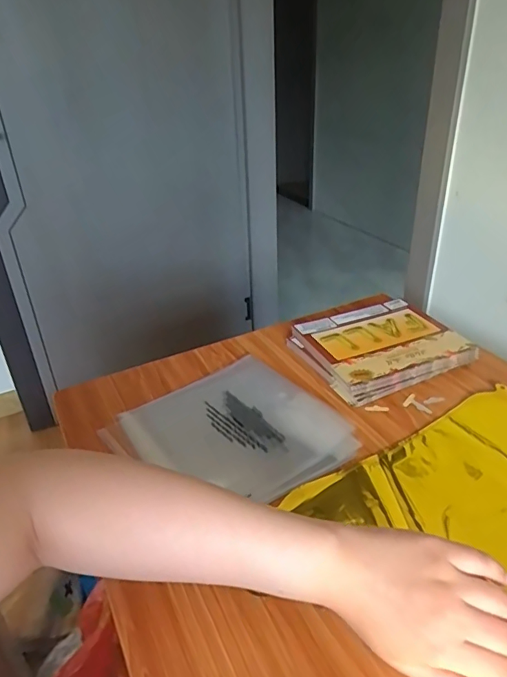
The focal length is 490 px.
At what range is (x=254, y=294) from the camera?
187.8 centimetres

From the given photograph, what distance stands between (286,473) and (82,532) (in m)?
0.227

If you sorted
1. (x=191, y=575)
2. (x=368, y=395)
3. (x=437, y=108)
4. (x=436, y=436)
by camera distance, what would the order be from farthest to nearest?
(x=437, y=108) > (x=368, y=395) > (x=436, y=436) > (x=191, y=575)

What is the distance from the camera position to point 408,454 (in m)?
0.524

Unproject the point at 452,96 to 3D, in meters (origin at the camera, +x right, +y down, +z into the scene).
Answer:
(0.325, -0.394, 0.798)

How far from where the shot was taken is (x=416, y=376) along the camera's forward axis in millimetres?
617

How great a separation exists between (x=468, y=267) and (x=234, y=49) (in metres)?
0.912

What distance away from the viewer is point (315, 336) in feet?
2.224

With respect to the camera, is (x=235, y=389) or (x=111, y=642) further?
(x=111, y=642)

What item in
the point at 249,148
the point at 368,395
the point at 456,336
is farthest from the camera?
the point at 249,148

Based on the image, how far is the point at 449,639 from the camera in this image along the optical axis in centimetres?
31.8

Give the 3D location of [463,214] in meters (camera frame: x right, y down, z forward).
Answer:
(0.377, -0.222, 0.880)

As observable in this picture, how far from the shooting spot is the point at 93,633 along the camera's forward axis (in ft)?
1.798

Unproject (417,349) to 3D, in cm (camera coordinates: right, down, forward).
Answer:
(21.5, 1.5, 64.2)

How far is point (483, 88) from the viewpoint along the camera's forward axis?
0.777m

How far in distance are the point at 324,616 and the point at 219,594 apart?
3.27 inches

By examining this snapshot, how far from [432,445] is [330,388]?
145 millimetres

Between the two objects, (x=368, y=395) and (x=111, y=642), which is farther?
(x=111, y=642)

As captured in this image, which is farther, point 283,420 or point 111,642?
point 111,642

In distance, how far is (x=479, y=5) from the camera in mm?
716

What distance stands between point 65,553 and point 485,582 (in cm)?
28.6

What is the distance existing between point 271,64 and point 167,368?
3.832 ft

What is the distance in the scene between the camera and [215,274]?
1.830 metres
